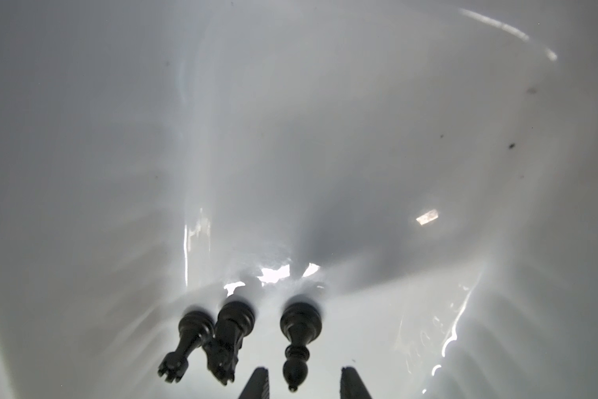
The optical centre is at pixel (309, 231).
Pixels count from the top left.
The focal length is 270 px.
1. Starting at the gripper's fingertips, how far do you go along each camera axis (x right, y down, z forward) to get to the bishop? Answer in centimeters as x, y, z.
-0.2, -0.7, 2.0
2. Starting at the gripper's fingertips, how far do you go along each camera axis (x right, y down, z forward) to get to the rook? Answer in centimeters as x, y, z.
-5.4, -0.1, 3.1
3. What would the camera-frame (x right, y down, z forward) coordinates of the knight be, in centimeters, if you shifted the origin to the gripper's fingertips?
-3.2, -0.6, 2.3
